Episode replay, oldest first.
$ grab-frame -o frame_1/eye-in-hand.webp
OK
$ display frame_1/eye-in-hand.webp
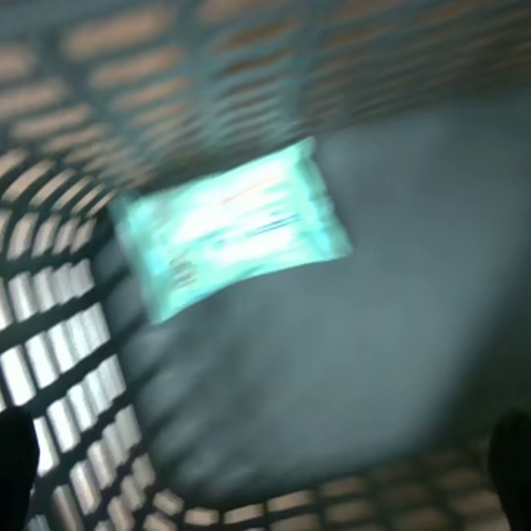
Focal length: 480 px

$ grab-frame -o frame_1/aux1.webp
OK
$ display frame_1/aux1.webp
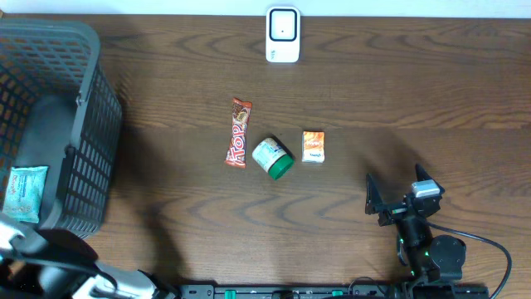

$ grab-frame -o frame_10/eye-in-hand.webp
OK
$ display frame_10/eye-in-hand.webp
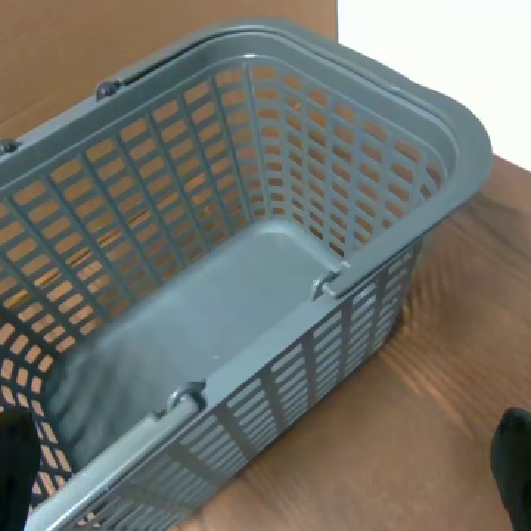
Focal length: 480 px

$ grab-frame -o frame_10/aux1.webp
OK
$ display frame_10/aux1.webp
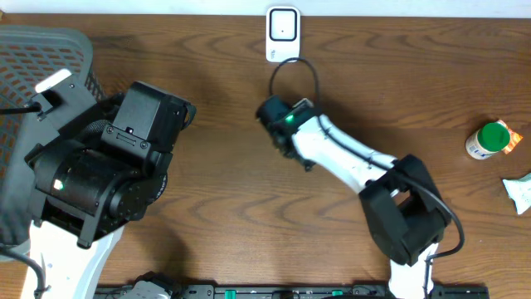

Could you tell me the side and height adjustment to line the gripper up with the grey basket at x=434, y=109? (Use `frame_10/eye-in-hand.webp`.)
You'd go 122 mm to the right and 23 mm up.
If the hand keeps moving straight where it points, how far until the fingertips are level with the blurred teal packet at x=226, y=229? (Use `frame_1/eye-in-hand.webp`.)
Roughly 209 mm.
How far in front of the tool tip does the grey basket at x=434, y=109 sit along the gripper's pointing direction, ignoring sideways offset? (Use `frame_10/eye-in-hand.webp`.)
The grey basket at x=434, y=109: 280 mm.
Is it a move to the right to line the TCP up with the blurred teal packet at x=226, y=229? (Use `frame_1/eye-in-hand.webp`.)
no
